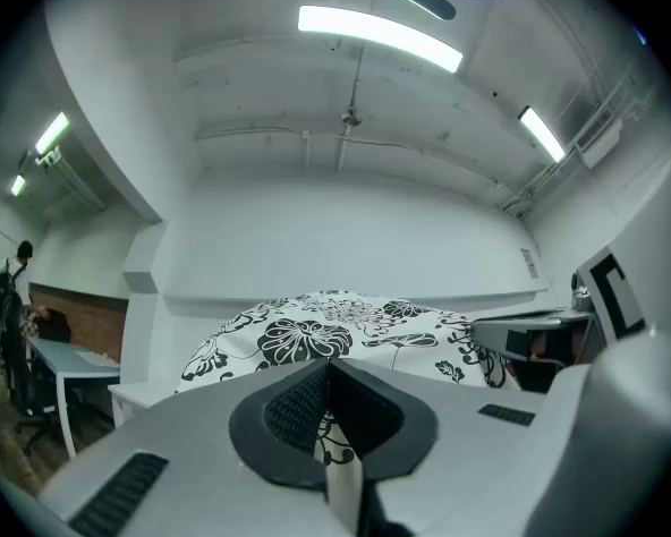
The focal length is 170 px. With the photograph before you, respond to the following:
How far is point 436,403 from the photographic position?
52 mm

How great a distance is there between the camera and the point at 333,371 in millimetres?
90

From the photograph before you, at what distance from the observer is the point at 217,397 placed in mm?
52

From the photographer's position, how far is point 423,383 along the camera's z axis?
2.66 inches

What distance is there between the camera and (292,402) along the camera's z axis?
0.07 m

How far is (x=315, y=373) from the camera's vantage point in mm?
84

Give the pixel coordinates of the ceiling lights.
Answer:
[380, 36]

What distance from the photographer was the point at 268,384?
6.7 cm

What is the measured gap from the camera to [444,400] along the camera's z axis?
53 millimetres

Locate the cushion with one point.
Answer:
(326, 326)
